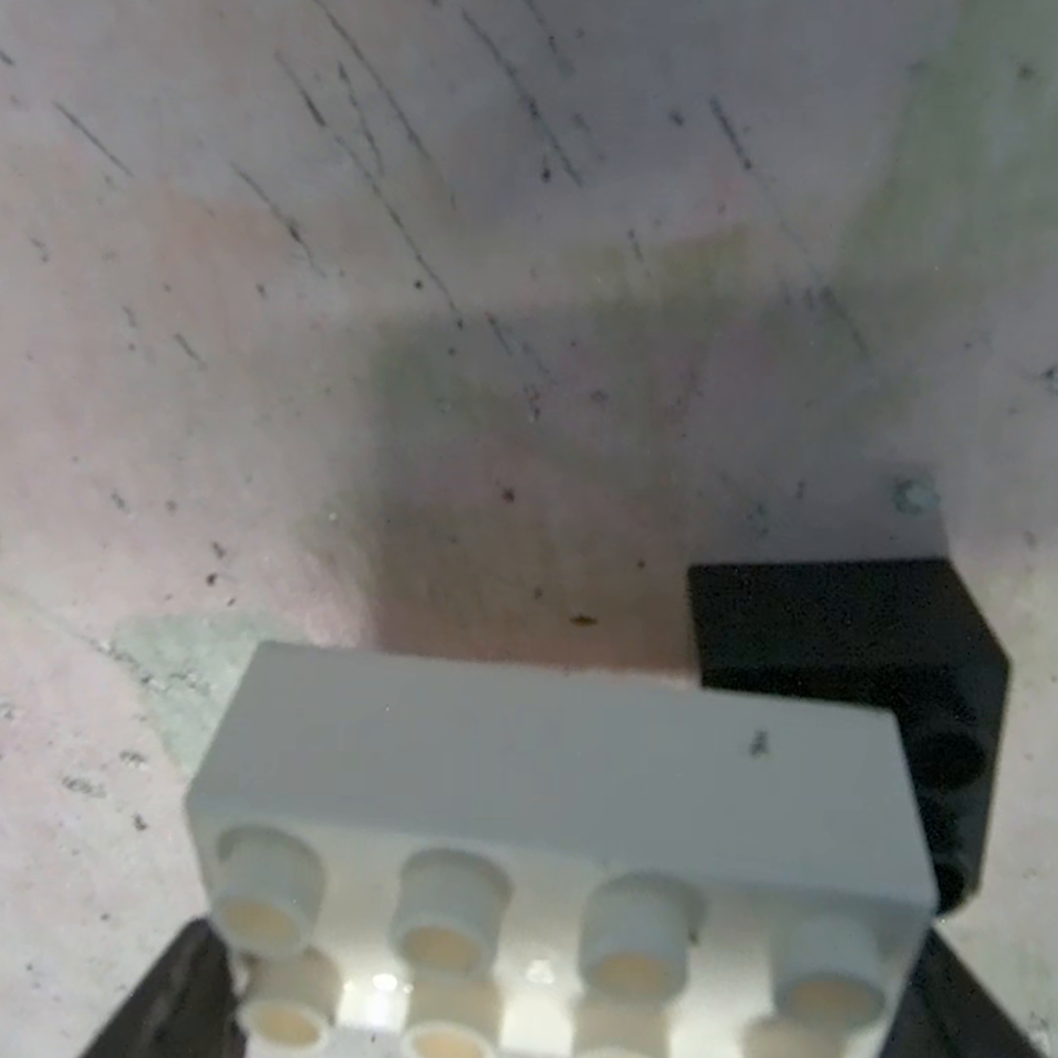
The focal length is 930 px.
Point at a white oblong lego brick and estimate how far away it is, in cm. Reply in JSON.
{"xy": [272, 872], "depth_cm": 7.8}
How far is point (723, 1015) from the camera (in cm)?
8.1
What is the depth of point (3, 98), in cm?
10.0
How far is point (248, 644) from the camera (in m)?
0.12
